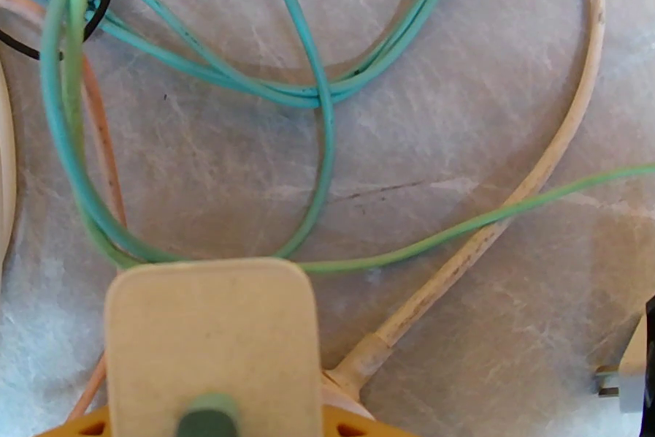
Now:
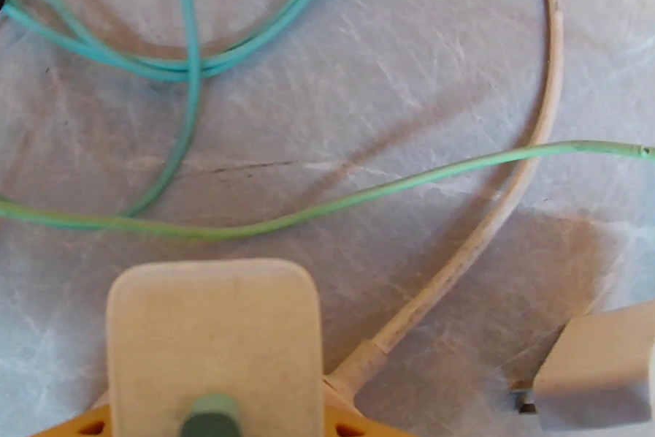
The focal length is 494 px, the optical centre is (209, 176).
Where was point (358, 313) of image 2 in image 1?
[478, 320]
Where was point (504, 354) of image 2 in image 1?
[590, 344]
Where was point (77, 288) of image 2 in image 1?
hidden
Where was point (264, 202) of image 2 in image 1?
[397, 224]
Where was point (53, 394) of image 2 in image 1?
hidden
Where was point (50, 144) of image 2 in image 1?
[179, 177]
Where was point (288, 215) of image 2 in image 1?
[419, 235]
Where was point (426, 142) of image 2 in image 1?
[527, 154]
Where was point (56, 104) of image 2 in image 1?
[180, 133]
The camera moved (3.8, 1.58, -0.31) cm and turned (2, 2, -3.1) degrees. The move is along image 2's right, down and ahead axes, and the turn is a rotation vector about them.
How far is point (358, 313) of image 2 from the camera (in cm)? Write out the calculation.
In image 1: (478, 320)
Lens distortion: too large to triangulate
Depth ≈ 15.3 cm
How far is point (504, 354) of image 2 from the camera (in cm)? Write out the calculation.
In image 1: (590, 344)
Lens distortion: too large to triangulate
Depth ≈ 15.2 cm
